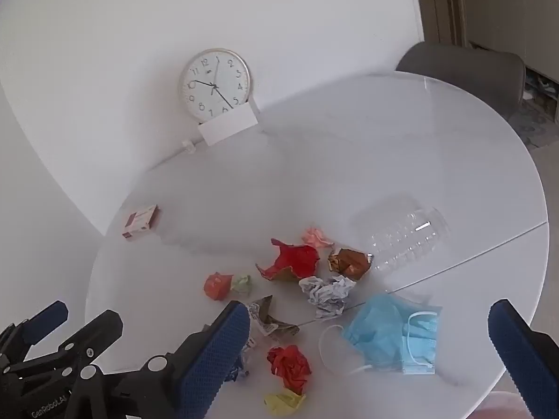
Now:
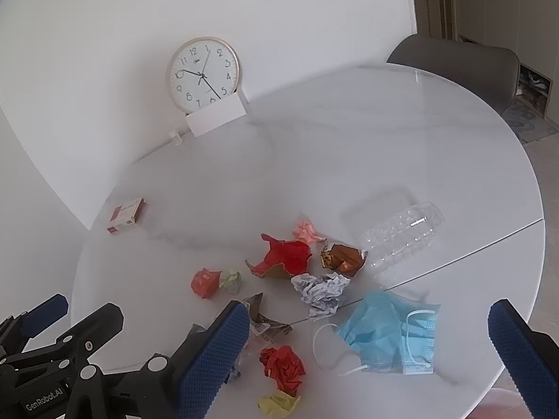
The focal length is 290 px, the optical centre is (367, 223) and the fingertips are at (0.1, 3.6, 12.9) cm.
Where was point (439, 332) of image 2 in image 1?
[441, 333]
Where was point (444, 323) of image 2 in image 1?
[447, 325]
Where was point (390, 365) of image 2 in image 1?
[391, 365]
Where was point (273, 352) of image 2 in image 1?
[280, 351]
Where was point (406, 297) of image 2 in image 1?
[409, 299]
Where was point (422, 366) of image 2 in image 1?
[424, 367]
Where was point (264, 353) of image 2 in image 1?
[271, 352]
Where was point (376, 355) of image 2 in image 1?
[378, 355]
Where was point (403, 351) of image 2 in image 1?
[404, 351]
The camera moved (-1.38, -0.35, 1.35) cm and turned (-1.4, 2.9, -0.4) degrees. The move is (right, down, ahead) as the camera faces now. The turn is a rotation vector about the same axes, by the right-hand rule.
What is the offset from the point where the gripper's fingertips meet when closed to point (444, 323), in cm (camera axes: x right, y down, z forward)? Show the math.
Match in image 1: (447, 325)
Lens distortion: small
Without the rotation = (447, 325) rotated by (1.4, -2.9, 0.4) degrees = (430, 316)
Parallax in x = 430 - 444 = -14 px
Pixels from centre = 430 - 367 = 63 px
Depth = (focal length * move right - pixels from centre * move ahead) / parallax = (290 * (-1.38) - 63 * 1.35) / (-14) = (-400.2 - 85.05) / (-14) = -485.25 / (-14) = 34.7 cm
Right of the camera ~ 9.8 cm
Down from the camera ~ 12.8 cm
Offset = (right, down, depth) - fingertips = (9.8, 12.8, 34.7) - (0.1, 3.6, 12.9) = (9.7, 9.2, 21.8) cm
Between the fingers? no
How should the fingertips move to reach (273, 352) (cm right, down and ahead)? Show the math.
Match in image 1: (280, 351)
Lens distortion: too large to triangulate
Depth ~ 31.9 cm
Right of the camera ~ -11.6 cm
Down from the camera ~ 15.8 cm
Offset = (right, down, depth) - fingertips = (-11.6, 15.8, 31.9) - (0.1, 3.6, 12.9) = (-11.7, 12.2, 19.0) cm
Between the fingers? no
